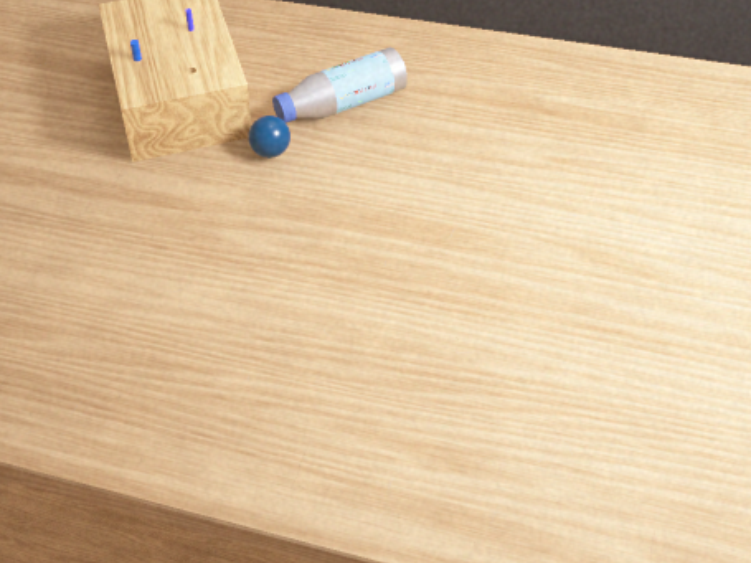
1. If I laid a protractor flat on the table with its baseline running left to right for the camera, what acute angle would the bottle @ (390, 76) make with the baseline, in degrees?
29 degrees
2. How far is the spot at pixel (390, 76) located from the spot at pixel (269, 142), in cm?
15.3 cm
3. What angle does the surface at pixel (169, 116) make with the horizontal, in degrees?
90 degrees
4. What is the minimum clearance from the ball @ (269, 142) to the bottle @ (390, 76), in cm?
0.7 cm
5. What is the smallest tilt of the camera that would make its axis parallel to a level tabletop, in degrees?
51 degrees
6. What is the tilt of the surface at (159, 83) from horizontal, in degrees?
0 degrees
